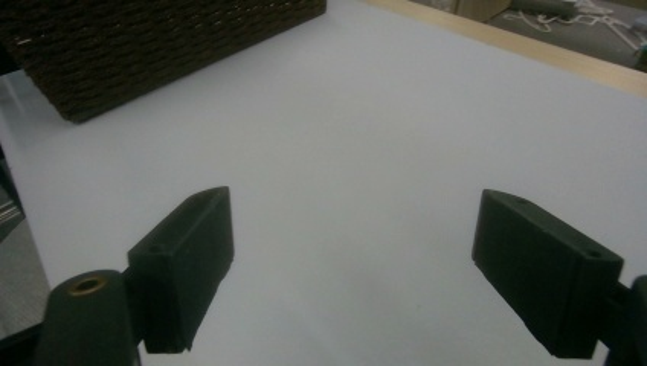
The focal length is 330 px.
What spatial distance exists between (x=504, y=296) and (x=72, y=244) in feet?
0.943

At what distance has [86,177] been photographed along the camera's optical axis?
0.966 feet

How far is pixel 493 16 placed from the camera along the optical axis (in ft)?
6.412

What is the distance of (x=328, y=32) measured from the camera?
456 mm

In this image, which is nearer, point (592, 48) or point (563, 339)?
point (563, 339)

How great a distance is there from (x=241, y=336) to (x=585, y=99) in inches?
14.97

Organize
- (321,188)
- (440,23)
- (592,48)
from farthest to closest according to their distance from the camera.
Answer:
(592,48) → (440,23) → (321,188)

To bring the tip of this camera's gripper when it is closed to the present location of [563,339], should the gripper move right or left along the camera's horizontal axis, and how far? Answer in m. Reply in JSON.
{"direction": "right", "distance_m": 0.042}

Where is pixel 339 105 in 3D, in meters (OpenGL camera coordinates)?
(0.018, 0.081, -0.343)

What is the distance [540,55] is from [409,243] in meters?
0.353

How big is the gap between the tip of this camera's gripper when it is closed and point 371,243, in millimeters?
129

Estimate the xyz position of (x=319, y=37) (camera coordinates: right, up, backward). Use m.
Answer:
(-0.003, 0.200, -0.448)

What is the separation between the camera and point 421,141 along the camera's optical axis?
0.301 m

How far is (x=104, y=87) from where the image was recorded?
34.6 cm

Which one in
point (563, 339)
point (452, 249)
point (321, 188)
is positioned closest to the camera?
point (563, 339)

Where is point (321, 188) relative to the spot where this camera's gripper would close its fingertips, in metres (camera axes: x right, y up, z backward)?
(-0.010, 0.005, -0.158)

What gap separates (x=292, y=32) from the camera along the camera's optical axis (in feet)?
1.512

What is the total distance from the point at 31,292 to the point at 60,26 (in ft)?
0.774

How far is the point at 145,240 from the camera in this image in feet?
0.228

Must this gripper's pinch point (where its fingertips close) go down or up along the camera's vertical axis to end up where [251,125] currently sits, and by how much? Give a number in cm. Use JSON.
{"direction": "up", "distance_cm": 6.7}

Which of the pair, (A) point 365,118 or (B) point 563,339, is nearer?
(B) point 563,339

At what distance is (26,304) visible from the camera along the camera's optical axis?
0.271m

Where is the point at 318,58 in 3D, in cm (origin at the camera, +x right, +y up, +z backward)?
(-0.5, 15.6, -41.1)

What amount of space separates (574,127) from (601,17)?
2302 millimetres

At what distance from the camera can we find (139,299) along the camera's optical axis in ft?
0.218
